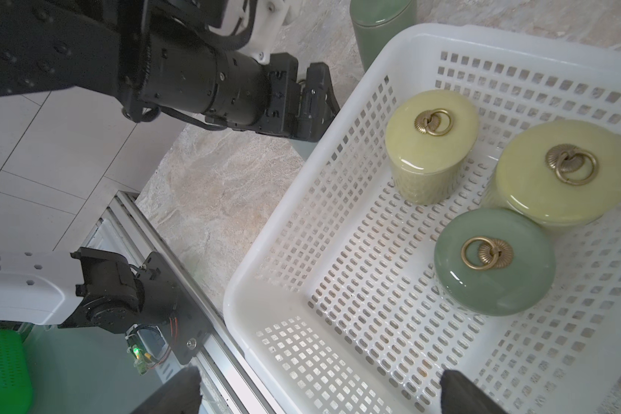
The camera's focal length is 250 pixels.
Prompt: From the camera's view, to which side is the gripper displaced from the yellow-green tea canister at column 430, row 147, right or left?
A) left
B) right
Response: A)

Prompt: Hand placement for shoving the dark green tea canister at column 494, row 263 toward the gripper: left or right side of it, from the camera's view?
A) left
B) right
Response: B)

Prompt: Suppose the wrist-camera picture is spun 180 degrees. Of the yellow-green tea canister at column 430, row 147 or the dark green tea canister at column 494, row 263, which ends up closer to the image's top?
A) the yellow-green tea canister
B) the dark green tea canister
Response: B)

